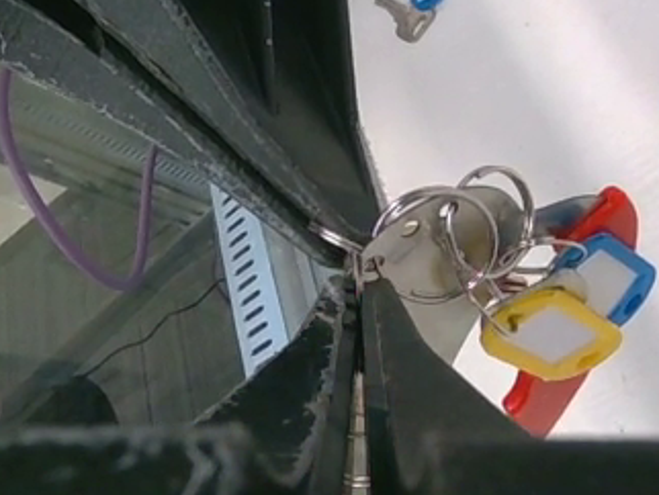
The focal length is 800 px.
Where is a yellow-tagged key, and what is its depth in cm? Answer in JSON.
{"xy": [555, 340], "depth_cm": 16.0}
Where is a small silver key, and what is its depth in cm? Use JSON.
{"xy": [410, 19], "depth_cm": 47.9}
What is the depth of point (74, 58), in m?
0.167
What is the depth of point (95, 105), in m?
0.172
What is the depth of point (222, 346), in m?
0.536
